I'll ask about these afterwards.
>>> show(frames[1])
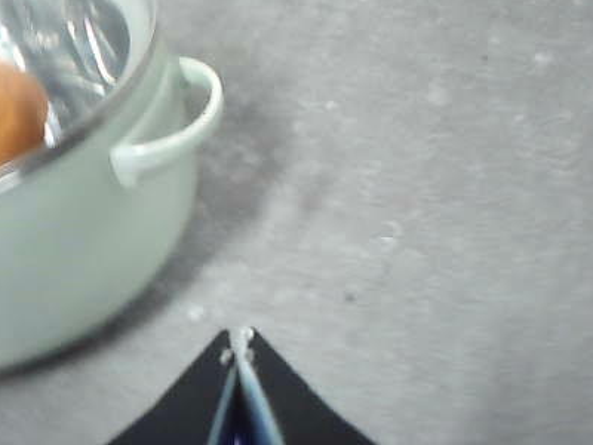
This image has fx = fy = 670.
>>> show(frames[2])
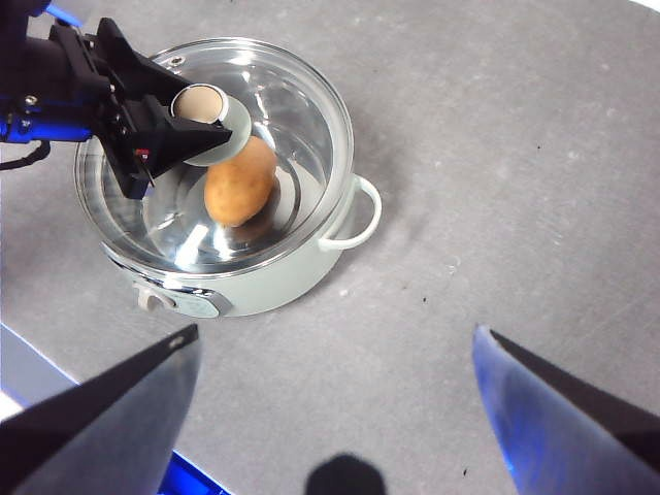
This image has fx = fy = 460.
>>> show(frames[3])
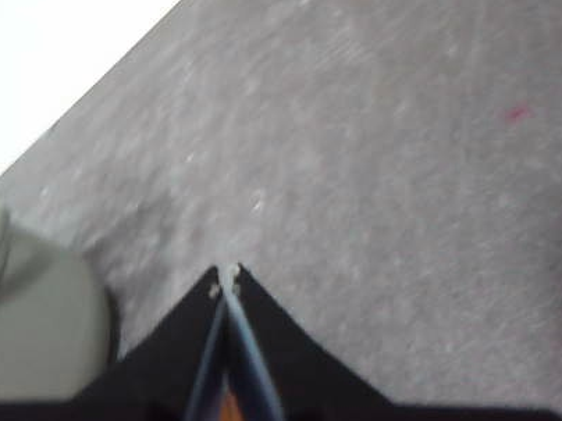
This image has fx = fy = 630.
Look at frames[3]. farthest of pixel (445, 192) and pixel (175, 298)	Pixel (175, 298)
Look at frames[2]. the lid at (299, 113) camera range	0.448 m
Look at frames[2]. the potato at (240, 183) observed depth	0.425 m
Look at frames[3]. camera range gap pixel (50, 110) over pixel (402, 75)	0.536 m
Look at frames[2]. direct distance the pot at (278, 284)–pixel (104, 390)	0.319 m
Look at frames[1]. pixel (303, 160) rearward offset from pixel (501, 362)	0.100 m
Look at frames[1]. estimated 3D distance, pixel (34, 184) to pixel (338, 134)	0.246 m
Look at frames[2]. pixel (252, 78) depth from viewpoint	0.441 m
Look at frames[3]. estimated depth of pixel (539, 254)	0.234 m
